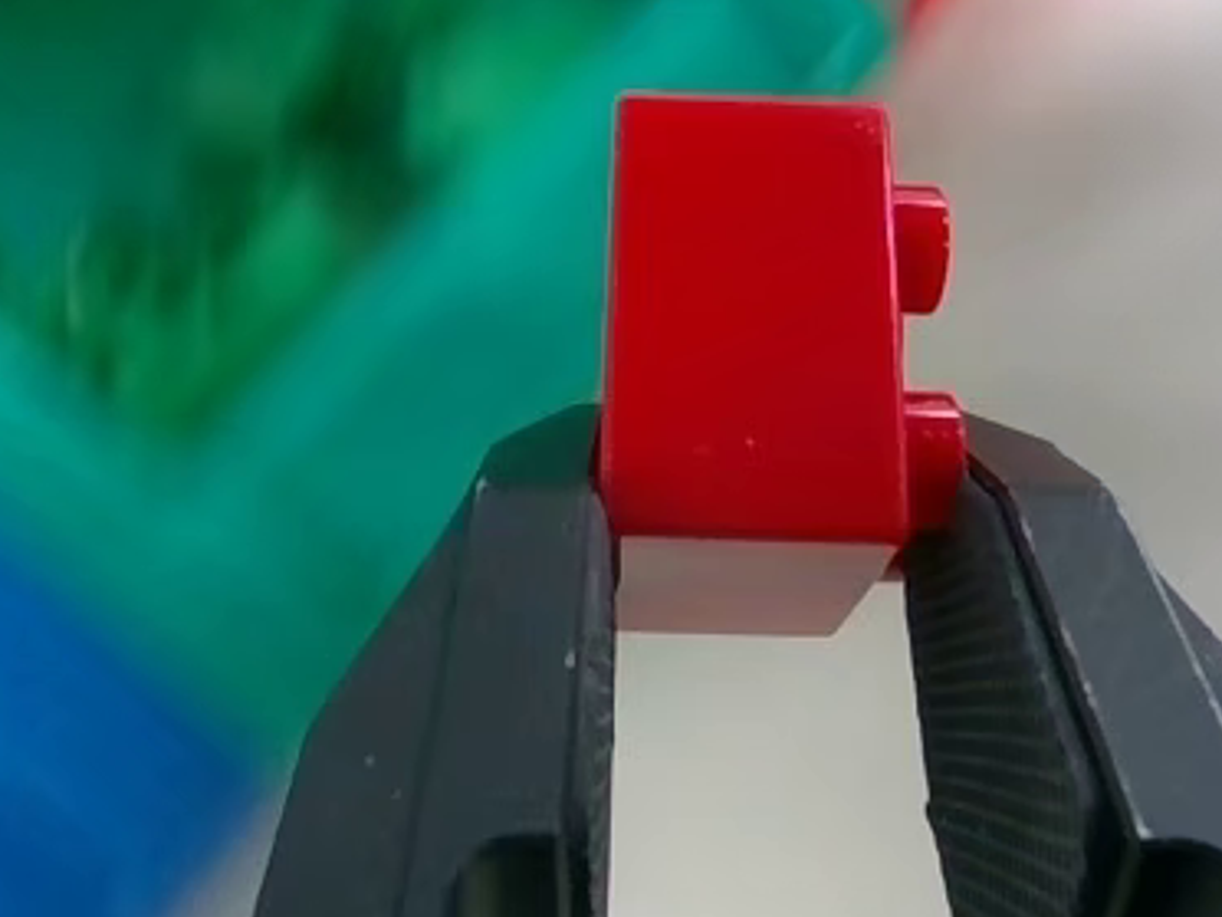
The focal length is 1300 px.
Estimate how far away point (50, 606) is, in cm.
12.0
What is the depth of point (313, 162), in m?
0.197
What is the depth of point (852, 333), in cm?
8.5
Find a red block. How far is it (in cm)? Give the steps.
Pixel: (773, 258)
Opposite edges: (610, 312), (898, 326)
Apparent span = sqrt((898 - 610)^2 + (326 - 312)^2) = 288 px
True span: about 1.9 cm
Depth = focal length * true span / apparent span = 1300 * 1.9 / 288 = 8.6 cm
